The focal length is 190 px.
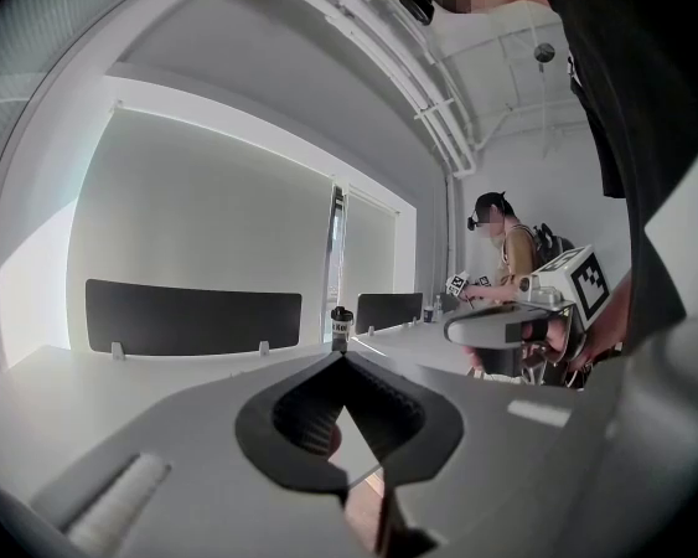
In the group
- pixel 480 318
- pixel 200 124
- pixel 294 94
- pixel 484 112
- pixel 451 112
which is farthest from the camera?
pixel 484 112

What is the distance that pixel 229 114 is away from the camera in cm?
53.0

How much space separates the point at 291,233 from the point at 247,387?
37.27 inches

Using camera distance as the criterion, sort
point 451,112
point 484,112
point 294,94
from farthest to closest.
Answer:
1. point 484,112
2. point 451,112
3. point 294,94

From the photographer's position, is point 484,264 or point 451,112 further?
point 484,264

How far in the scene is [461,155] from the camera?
6.349 ft

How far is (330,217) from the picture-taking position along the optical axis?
1100 mm

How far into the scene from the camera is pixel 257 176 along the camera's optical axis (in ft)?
2.516

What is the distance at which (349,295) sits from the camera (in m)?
1.310

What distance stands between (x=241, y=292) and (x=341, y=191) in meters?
0.961

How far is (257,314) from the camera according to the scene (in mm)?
671

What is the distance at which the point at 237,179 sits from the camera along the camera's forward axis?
705 millimetres

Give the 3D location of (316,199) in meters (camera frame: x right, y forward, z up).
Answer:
(-0.188, 1.018, 0.465)

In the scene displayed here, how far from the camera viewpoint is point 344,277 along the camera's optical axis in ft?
4.139

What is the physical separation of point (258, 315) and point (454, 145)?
259.7cm

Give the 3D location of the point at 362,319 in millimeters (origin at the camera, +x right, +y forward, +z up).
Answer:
(80, 1086, -238)

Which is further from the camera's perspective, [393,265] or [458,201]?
[458,201]

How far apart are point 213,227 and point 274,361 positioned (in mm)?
606

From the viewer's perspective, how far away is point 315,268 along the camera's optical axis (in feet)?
3.482

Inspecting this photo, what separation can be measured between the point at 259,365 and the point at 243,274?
1.339ft

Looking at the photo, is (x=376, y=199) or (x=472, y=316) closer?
(x=472, y=316)

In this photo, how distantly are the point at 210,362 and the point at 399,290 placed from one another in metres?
1.503

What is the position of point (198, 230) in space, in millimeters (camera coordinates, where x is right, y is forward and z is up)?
(-619, 631, 193)
